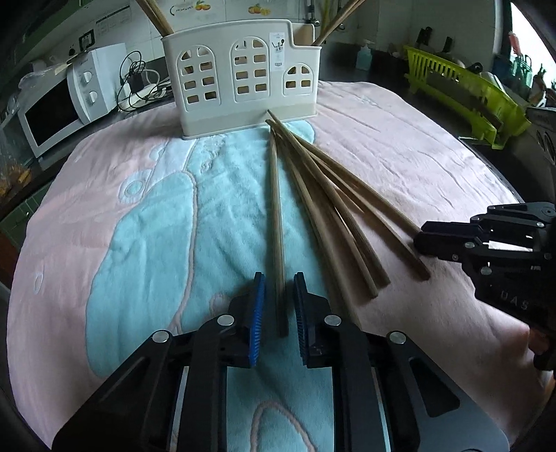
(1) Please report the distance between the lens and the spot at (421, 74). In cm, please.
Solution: 47.1 cm
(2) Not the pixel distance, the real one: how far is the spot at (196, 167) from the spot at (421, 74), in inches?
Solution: 30.3 in
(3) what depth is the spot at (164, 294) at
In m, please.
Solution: 0.121 m
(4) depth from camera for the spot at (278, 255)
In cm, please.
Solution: 13.8 cm
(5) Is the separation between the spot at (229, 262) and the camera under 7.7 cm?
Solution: no
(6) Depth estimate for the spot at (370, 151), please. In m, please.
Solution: 0.224 m
